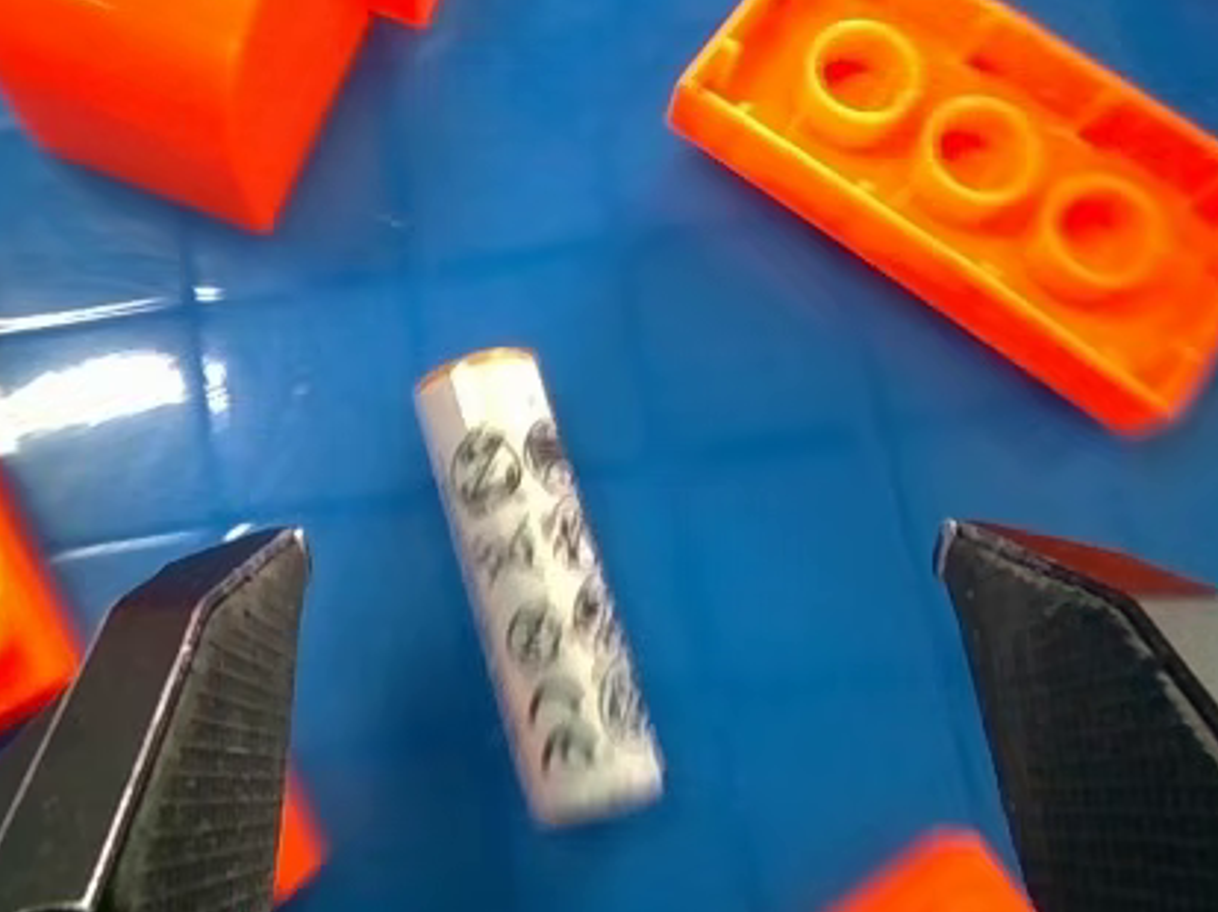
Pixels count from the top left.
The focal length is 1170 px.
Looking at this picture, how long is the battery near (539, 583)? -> 4.9 centimeters.
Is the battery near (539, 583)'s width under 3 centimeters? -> Yes.
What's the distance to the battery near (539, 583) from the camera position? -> 11.8 centimeters.
